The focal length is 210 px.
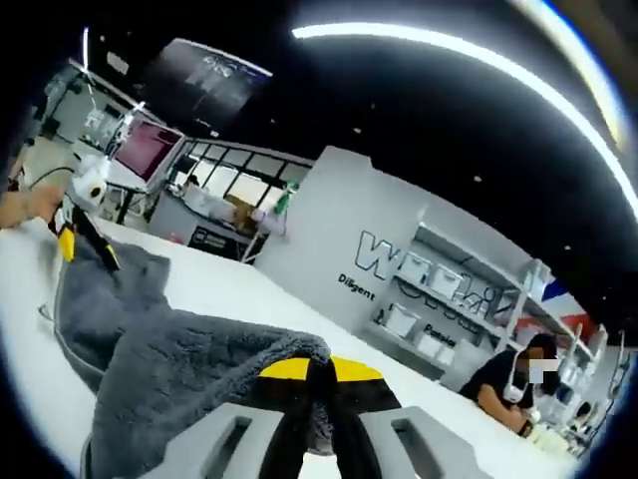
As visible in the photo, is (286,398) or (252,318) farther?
(252,318)

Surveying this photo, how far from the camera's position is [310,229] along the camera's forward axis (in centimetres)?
280.3

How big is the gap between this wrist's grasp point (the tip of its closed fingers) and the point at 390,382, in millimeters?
551

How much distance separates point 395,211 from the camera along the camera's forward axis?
254.2 cm

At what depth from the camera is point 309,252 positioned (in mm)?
2768

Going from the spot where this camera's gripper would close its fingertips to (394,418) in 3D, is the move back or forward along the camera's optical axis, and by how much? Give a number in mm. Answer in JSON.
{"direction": "back", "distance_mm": 75}

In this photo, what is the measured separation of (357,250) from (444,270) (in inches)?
44.65

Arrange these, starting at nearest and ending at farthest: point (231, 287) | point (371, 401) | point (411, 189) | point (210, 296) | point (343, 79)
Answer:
point (371, 401) → point (210, 296) → point (231, 287) → point (343, 79) → point (411, 189)

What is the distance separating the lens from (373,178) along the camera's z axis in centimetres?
267.9

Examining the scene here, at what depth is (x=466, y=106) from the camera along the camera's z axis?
1224 millimetres

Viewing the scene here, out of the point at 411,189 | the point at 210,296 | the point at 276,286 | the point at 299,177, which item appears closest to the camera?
the point at 210,296

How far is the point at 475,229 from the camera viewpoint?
2.172 m

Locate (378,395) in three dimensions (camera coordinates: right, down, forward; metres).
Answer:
(0.023, 0.056, 0.070)

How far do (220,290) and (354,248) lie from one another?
7.045 ft

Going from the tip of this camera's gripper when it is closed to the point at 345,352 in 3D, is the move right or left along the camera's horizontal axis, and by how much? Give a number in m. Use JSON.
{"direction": "right", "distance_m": 0.070}

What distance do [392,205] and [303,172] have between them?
1.878 metres

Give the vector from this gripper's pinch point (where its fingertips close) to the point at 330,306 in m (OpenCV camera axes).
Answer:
(0.112, 0.569, 2.496)

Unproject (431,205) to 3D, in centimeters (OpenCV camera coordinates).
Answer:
(142.7, -67.9, 240.1)

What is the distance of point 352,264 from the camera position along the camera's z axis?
8.574ft

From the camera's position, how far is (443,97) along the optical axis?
129.9 centimetres

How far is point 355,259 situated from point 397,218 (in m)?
0.763

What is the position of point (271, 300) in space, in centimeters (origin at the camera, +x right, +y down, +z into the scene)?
(-20.2, 17.8, 84.1)

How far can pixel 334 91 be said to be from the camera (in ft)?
6.088

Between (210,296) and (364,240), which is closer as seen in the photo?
(210,296)

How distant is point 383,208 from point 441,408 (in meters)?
2.463

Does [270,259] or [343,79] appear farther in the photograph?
[270,259]

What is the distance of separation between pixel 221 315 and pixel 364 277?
2230 millimetres
